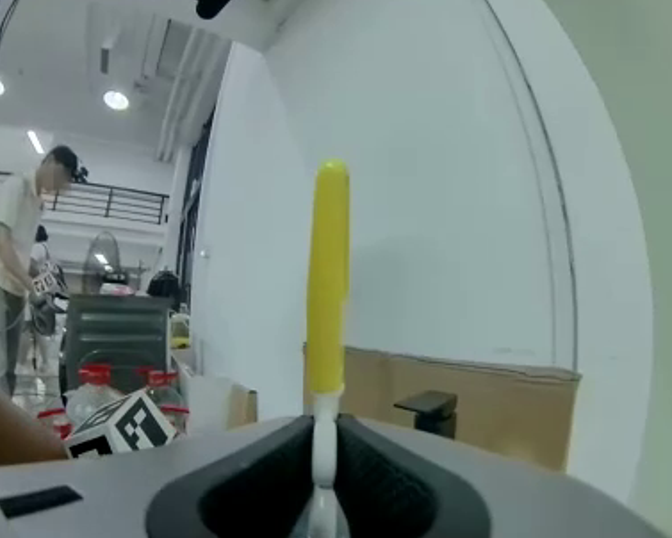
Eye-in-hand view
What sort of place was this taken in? It looks like a bright indoor workspace with white walls and ceiling lights.
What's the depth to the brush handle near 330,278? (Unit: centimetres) Approximately 9.7 centimetres
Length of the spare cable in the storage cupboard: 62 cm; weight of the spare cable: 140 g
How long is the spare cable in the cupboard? 62 cm
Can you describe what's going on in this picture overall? A gripper with dark fingers is holding an upright object with a yellow upper part and a white lower part, in front of a large white wall. A piece of brown cardboard stands behind it, and a cube with black-and-white marker patterns sits to the left near some clear containers with red tops. Further back on the left, a person in a light shirt and dark cap is standing in a bright indoor space.
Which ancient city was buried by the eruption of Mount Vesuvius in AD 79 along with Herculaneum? Pompeii
